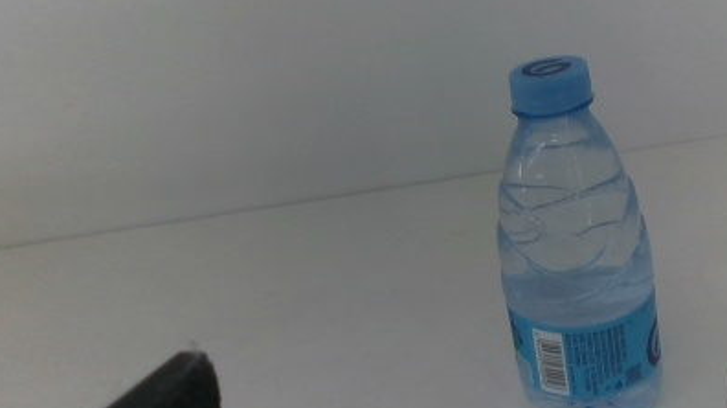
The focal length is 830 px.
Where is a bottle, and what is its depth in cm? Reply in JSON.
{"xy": [573, 239], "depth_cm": 33.0}
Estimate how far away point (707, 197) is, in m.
0.547
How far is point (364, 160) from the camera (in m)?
0.657
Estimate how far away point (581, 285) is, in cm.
33.5
